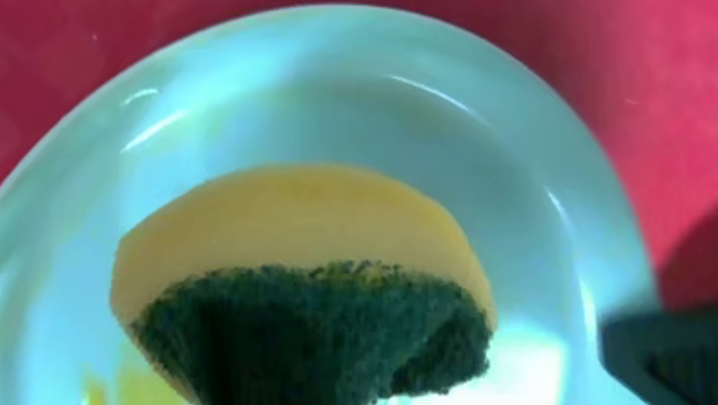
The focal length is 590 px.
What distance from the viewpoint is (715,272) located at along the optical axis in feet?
0.770

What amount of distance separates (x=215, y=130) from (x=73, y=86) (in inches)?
1.37

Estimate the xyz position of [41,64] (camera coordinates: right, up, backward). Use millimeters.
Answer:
(-72, 31, -127)

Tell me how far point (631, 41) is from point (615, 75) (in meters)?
0.015

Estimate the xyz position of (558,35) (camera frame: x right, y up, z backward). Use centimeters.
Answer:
(6.3, 5.4, -19.7)

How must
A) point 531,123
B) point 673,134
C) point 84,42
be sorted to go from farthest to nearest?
point 673,134 → point 531,123 → point 84,42

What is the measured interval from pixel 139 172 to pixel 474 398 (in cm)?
11.9

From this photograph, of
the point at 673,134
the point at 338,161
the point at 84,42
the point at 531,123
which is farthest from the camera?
the point at 673,134

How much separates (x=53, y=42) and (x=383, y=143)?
0.087 metres

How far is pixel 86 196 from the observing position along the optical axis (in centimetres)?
13.2

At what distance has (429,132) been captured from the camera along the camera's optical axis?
172mm

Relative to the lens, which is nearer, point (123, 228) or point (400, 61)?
point (123, 228)

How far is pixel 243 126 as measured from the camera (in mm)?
148

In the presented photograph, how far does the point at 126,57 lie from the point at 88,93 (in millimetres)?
13

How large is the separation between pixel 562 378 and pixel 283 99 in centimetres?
12.7

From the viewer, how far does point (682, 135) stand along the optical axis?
0.224m

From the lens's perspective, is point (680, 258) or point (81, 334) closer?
point (81, 334)

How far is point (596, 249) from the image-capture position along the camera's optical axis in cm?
19.8

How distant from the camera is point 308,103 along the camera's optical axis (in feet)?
0.511

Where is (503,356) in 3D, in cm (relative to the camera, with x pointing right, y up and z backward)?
(4.4, -4.7, -18.8)

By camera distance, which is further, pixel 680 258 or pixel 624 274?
pixel 680 258

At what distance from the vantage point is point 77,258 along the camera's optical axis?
0.431ft

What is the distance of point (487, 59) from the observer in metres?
0.173
